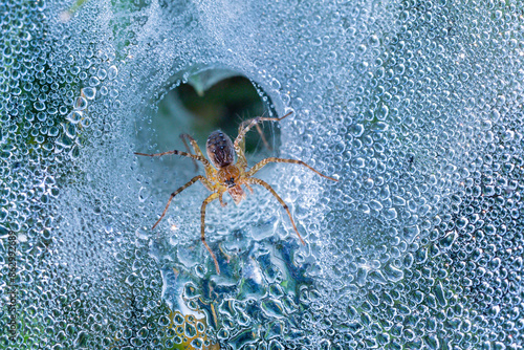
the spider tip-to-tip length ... 35 millimetres
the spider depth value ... 95 millimetres
